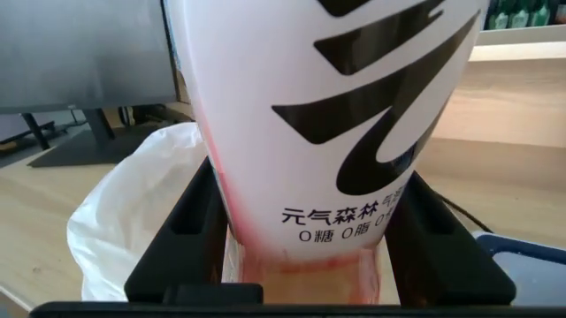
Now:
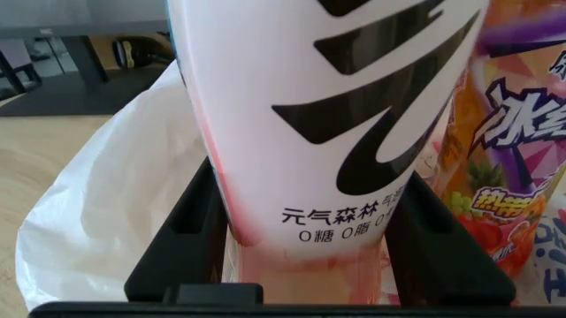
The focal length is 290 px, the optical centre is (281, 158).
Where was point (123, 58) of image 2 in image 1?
[126, 118]
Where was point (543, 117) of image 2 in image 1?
hidden
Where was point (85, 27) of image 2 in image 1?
[99, 102]
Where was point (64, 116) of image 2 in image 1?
[80, 165]
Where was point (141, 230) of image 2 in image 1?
[123, 226]
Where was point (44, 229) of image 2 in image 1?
[78, 222]
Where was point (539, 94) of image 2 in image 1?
hidden
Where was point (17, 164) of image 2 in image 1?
[48, 201]
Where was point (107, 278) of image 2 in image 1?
[105, 244]
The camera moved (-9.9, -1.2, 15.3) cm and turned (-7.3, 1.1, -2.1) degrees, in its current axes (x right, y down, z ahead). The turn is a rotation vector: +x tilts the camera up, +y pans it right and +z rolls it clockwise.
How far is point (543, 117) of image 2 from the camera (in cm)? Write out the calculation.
Match in image 1: hidden, so can't triangulate
Depth: about 11.2 cm
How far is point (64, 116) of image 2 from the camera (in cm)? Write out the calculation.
Match in image 1: (80, 165)
Lens distortion: small
Corrected for the turn = (80, 165) rotated by (7.3, -1.1, 2.1) degrees = (71, 120)
Parallax in x = 71 - 64 = 7 px, too small to triangulate
Depth: about 46.6 cm
